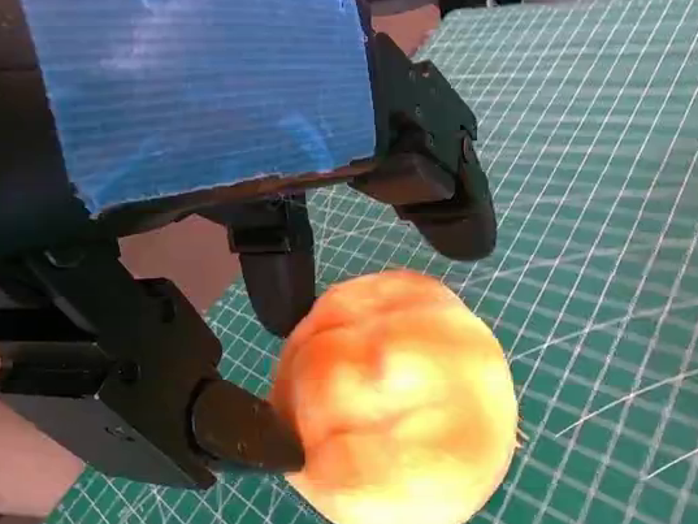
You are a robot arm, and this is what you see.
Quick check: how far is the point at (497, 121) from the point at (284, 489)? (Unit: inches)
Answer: Approximately 7.4 in.
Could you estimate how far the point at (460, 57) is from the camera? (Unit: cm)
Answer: Approximately 29.5 cm.
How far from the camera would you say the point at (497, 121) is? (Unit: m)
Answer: Approximately 0.246 m.
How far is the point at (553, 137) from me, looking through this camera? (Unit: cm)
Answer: Approximately 22.4 cm.
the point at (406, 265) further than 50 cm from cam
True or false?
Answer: False.
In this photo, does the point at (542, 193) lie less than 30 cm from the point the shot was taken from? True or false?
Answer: True.
